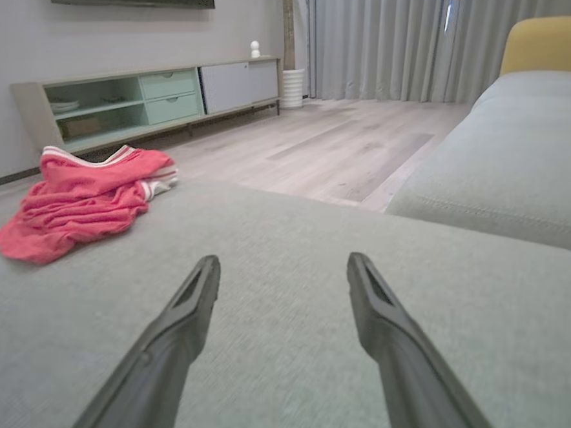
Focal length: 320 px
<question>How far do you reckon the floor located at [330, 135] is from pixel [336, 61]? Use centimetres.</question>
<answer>189 cm</answer>
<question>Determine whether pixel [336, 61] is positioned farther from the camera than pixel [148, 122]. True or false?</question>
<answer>True</answer>
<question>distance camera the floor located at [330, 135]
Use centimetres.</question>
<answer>230 cm</answer>
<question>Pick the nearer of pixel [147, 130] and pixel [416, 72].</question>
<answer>Pixel [147, 130]</answer>
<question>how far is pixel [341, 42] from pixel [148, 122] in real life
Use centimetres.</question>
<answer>253 cm</answer>
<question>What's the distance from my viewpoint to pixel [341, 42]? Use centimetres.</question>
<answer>364 cm</answer>
